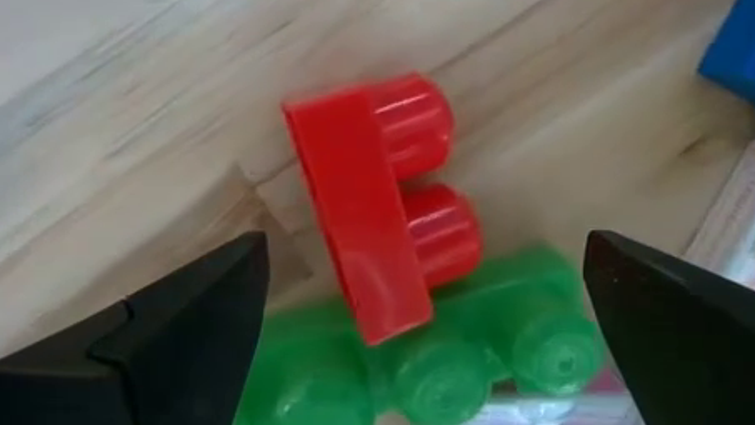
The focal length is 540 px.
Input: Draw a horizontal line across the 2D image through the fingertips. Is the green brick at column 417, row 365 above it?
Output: No
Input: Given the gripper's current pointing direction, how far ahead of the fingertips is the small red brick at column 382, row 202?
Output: 0.020 metres
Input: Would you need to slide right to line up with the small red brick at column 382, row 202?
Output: No
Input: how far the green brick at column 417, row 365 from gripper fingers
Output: 0.044 metres
